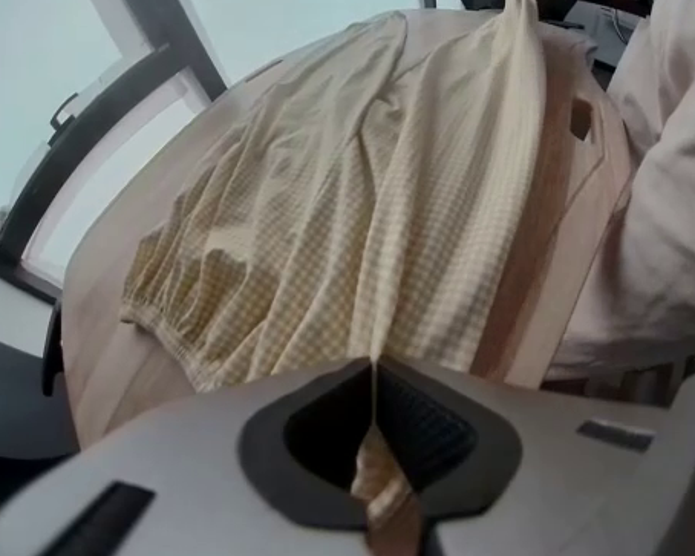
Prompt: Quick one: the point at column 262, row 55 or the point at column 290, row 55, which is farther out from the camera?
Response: point at column 262, row 55

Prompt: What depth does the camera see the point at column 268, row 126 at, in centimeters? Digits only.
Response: 26.4

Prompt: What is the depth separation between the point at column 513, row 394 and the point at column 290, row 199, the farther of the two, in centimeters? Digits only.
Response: 12.7

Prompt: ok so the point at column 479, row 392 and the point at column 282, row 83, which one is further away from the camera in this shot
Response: point at column 282, row 83

